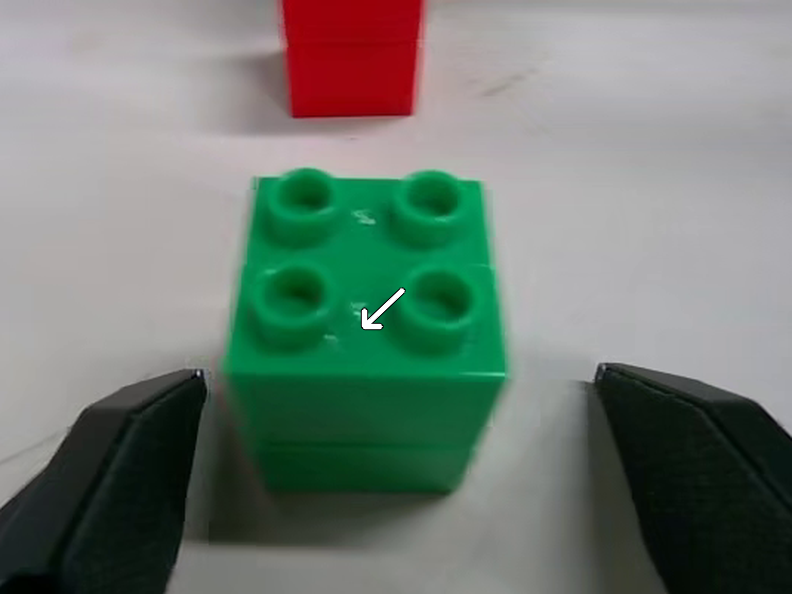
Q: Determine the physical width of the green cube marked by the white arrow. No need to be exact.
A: 3 centimetres
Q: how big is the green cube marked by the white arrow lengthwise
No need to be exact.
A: 4 centimetres
